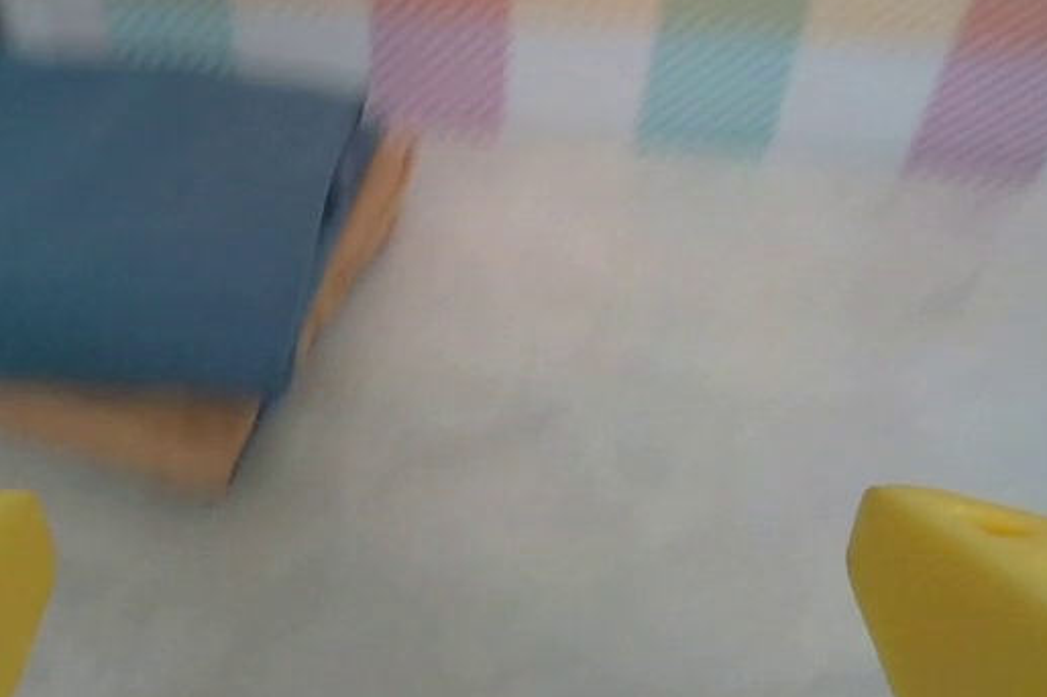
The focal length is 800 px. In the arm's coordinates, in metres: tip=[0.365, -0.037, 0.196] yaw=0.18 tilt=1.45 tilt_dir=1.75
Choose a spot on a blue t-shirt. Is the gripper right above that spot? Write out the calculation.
Blue t-shirt: pixel (70, 231)
Spot straight below the gripper: below the image
Gap right in the image ≈ -0.137 m
Gap up in the image ≈ 0.193 m
Image right, in the arm's axes = (cos(yaw), sin(yaw)) = (cos(0.18), sin(0.18)) = (0.984, 0.179)
Image up, in the arm's axes = (-sin(yaw), cos(yaw)) = (-0.179, 0.984)
Move = gap right × image right + gap up × image up = -0.137 × (0.984, 0.179) + 0.193 × (-0.179, 0.984) = (-0.169, 0.165) m
Goal = tip + move = (0.365, -0.037) + (-0.169, 0.165) = (0.196, 0.128) m
Distance to move = √((-0.169)² + 0.165²) = 0.236 m
Lined up (within 0.02 m)? 0.236 ≥ 0.02, so no
